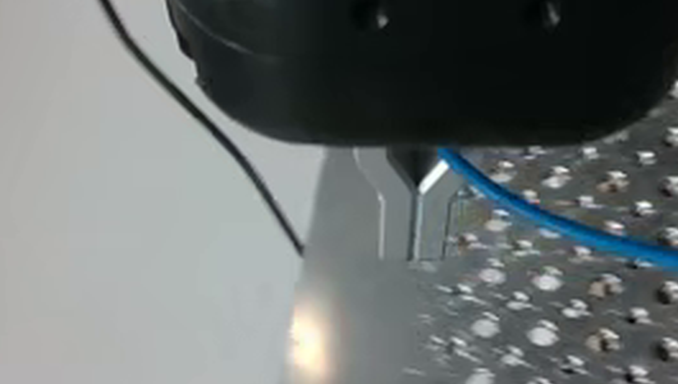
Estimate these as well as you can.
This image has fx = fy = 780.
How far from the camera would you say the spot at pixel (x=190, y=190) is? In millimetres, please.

339 mm.

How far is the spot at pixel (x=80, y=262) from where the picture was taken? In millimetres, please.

340 mm.

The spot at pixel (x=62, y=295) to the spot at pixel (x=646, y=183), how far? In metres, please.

0.242 m.

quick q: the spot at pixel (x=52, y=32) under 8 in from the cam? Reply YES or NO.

NO.

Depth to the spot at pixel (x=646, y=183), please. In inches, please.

11.3 in.

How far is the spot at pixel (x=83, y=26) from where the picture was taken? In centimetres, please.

38.7 cm.

